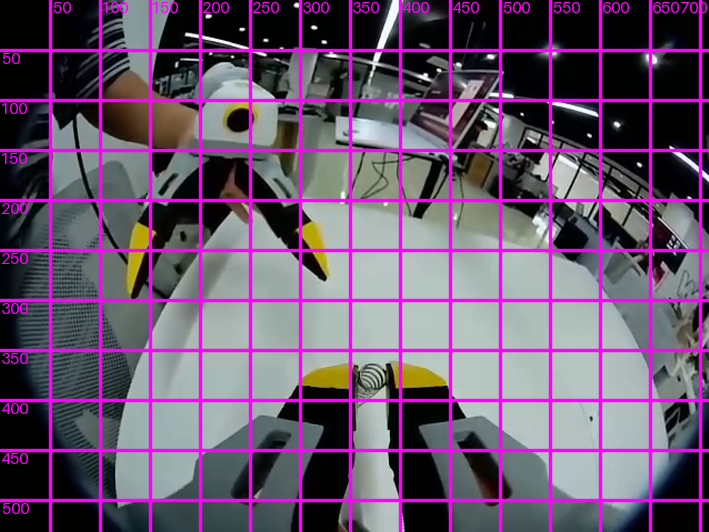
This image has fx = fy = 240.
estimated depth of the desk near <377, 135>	18 inches.
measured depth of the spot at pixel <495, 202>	163 inches.
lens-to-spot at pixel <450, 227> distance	21 inches.
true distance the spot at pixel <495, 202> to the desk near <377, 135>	182 inches.
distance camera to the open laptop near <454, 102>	18 inches.
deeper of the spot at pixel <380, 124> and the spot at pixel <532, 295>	The spot at pixel <380, 124>.
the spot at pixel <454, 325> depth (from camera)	11 inches.
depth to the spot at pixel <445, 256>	16 inches.
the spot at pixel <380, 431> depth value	6 inches.
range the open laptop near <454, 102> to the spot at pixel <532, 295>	19 inches.
